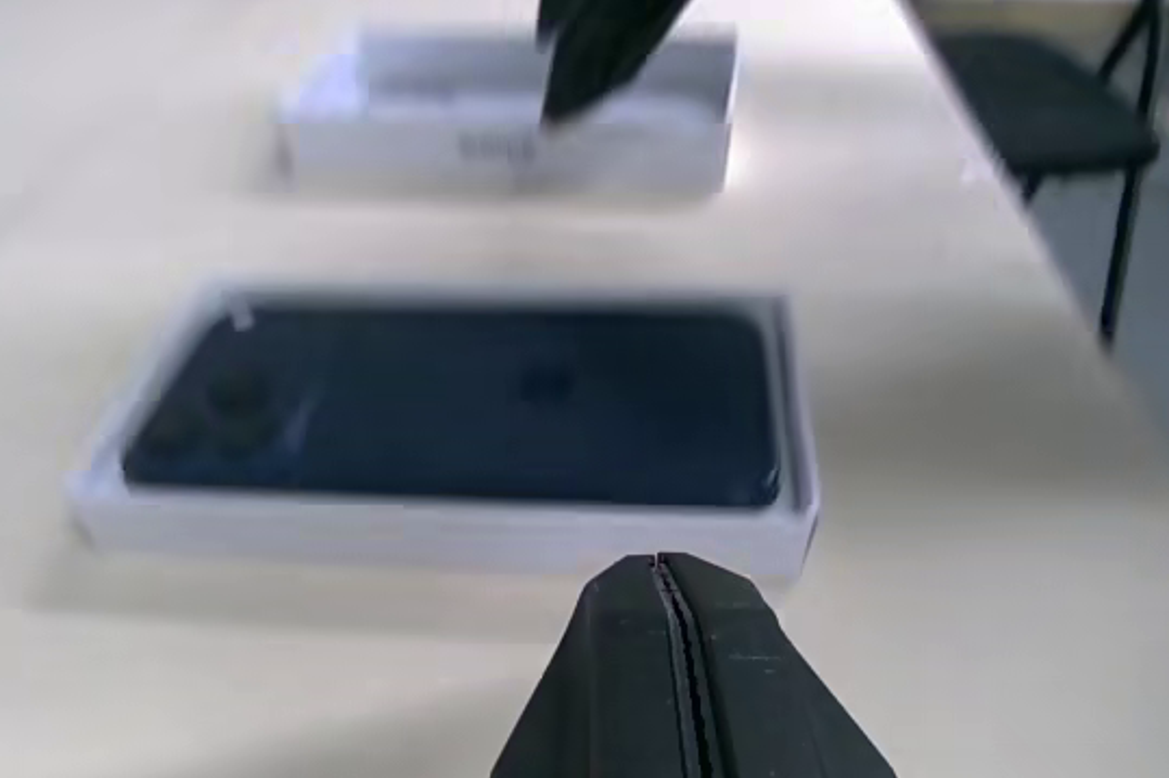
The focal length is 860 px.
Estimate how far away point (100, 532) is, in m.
0.192
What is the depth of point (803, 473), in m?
0.191
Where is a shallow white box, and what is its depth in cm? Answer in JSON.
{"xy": [445, 527], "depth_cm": 18.7}
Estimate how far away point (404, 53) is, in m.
0.361
